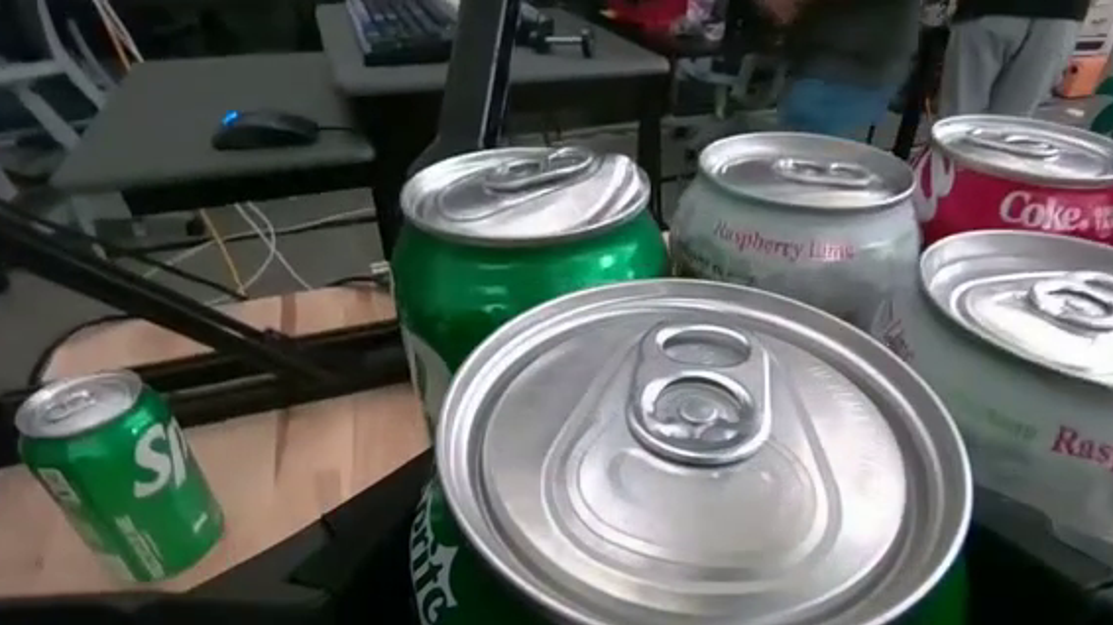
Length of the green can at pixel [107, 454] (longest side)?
13.2 cm
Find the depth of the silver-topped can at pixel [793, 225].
14.6 cm
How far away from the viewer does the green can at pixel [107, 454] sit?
33.1 cm
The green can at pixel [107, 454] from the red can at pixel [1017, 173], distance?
42.0 cm
